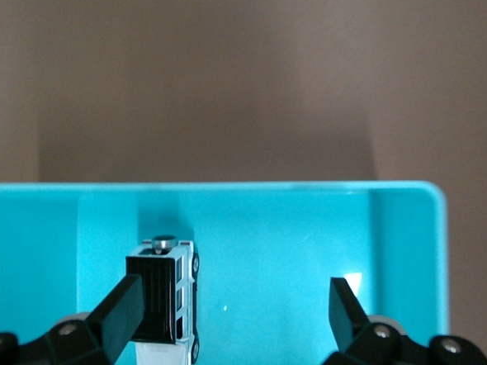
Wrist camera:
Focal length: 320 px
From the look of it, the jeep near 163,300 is 236 millimetres from the camera.
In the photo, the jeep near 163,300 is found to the left of the gripper.
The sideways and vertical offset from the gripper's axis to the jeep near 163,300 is 60 millimetres left and 46 millimetres down.
